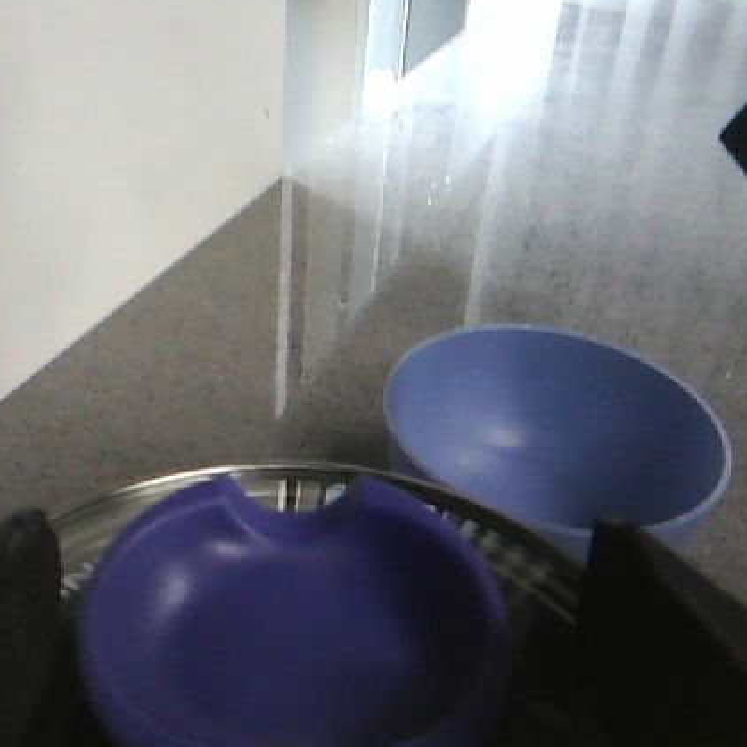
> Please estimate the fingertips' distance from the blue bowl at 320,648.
0.6 in
